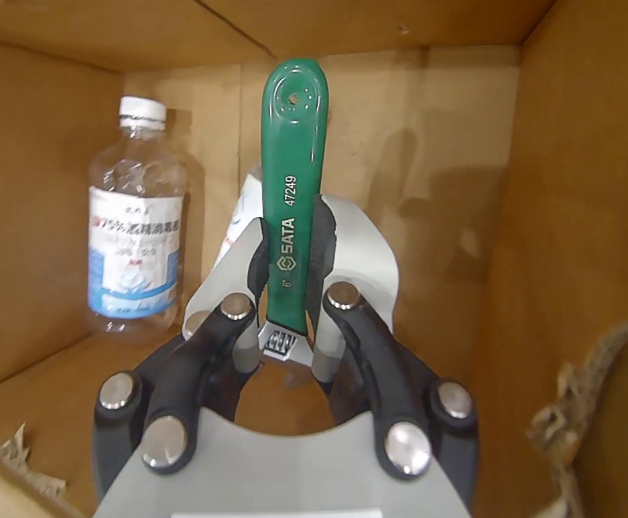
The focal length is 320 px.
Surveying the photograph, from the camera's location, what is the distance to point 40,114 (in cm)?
19.2

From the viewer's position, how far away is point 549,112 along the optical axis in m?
0.12

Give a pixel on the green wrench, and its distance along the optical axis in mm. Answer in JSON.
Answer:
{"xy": [294, 137], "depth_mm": 104}

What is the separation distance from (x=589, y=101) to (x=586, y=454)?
90 mm

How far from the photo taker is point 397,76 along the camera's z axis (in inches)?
7.07

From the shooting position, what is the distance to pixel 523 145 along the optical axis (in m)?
0.15

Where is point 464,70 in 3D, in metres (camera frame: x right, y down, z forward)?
(0.082, -0.103, 0.167)

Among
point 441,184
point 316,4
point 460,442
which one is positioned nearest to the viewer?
point 460,442

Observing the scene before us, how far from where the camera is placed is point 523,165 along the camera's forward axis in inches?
5.71

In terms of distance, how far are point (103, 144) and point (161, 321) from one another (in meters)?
0.15

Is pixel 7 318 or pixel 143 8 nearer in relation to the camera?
pixel 143 8

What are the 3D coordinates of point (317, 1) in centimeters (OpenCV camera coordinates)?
(0.1, -10.7, 12.1)

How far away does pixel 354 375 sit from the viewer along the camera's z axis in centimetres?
8.2

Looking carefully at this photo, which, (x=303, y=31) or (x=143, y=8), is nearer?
(x=143, y=8)

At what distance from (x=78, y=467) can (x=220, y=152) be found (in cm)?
20.6

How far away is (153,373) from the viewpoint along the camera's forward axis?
7.6 centimetres

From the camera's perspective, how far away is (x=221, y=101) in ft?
0.72

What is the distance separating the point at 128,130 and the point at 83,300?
14.2 centimetres
